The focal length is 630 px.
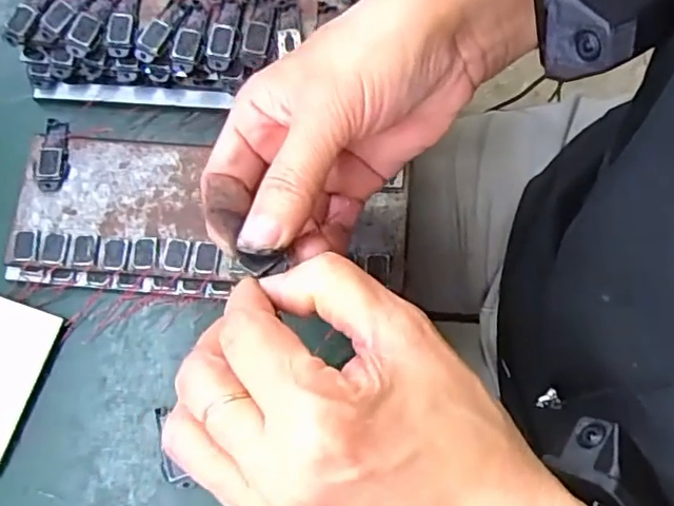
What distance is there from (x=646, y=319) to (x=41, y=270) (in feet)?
0.917

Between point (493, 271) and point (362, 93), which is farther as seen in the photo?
point (493, 271)

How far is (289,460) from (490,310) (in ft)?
0.980

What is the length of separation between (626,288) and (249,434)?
0.159 meters

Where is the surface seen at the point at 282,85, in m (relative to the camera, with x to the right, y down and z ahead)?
(-0.021, -0.066, 0.247)

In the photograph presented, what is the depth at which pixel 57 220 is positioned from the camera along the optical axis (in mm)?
322

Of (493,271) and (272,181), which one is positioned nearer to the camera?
(272,181)

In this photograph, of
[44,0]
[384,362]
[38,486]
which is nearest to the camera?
[384,362]

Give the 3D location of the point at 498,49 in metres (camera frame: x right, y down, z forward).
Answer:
(0.065, -0.082, 0.252)

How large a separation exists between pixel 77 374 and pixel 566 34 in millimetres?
270

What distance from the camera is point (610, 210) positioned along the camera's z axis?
0.262 metres

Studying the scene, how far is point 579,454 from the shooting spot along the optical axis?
244mm

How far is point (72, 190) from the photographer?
1.068 ft

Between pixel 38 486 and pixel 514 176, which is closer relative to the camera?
pixel 38 486

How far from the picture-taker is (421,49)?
22.6cm

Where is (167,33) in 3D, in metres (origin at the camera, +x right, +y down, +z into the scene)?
(-0.088, -0.114, 0.324)

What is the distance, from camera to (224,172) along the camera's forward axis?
0.837ft

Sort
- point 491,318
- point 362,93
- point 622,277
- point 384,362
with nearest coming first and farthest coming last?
point 384,362
point 362,93
point 622,277
point 491,318

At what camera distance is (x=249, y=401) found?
191 millimetres

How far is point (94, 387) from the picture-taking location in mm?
312

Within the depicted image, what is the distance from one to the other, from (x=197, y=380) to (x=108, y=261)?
14.1cm

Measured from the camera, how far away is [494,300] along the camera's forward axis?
449mm

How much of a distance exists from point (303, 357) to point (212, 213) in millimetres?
84
